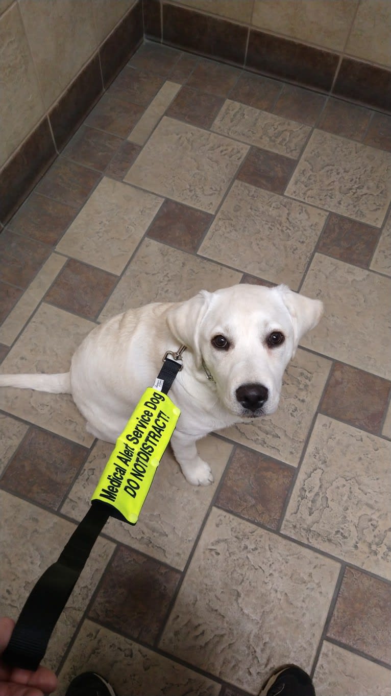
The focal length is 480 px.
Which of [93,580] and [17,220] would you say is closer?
[93,580]

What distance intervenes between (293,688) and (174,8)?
3755mm

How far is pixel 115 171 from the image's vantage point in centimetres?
290

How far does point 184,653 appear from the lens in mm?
1837

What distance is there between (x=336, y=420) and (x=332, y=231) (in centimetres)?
113

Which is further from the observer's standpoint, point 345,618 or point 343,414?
point 343,414

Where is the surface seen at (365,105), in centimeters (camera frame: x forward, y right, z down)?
(316, 112, -160)

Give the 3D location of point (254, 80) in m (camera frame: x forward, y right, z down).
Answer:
(3.26, 0.40, -1.81)

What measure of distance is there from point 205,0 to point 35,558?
3344 millimetres

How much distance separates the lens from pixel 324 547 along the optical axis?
2.01 metres

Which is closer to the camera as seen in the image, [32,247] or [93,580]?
[93,580]

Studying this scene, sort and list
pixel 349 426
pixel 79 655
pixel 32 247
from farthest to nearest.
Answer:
1. pixel 32 247
2. pixel 349 426
3. pixel 79 655

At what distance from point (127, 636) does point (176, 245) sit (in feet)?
6.16

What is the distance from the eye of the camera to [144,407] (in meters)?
1.35

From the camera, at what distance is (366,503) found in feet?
6.88

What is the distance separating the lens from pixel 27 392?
7.47ft

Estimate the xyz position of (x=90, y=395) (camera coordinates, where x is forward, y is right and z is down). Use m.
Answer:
(1.83, -0.40, 0.18)

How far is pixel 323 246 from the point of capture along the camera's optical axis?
8.83 ft

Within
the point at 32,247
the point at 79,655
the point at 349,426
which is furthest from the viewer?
the point at 32,247

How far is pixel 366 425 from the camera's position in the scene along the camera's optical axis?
7.37 feet

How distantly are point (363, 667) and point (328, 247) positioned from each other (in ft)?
6.50

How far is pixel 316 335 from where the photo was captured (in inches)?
95.3

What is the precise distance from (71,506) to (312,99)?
291cm
